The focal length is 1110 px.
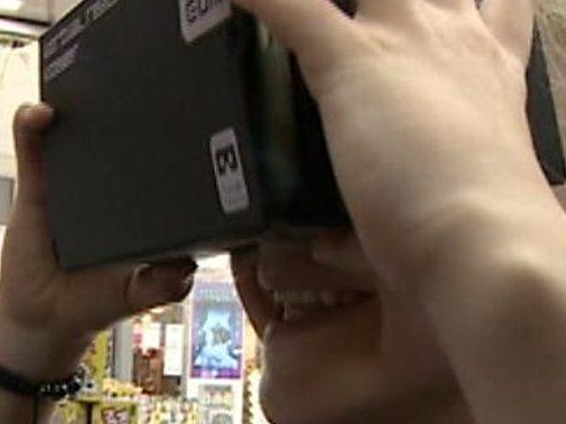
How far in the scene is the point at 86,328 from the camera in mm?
977

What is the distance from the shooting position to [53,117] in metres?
0.79

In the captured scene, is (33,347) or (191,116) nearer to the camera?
(191,116)

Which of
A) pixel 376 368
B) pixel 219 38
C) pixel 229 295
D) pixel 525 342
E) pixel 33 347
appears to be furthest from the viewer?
pixel 229 295

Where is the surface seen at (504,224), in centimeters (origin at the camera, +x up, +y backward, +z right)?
(0, -40, 8)

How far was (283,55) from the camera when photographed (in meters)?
0.50

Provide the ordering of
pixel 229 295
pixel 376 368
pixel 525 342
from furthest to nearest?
pixel 229 295 → pixel 376 368 → pixel 525 342

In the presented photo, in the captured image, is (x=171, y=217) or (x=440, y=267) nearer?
(x=440, y=267)

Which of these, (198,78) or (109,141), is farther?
(109,141)

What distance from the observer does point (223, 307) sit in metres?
3.40

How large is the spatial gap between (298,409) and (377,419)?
49 mm

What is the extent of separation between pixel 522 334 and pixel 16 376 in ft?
2.22

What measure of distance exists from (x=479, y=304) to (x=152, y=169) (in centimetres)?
27

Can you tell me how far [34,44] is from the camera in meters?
4.36

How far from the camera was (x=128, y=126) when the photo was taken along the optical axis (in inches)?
25.6

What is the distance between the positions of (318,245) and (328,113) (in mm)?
145

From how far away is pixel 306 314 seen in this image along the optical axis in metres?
0.71

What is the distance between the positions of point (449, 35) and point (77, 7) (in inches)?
13.5

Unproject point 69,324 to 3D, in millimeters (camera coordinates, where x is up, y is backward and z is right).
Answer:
(-97, -970, -184)

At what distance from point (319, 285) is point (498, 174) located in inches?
11.2

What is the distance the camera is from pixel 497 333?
0.39 metres

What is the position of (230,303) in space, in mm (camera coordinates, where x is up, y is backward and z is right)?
(-277, -3377, -156)

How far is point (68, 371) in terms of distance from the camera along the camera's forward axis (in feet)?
3.28
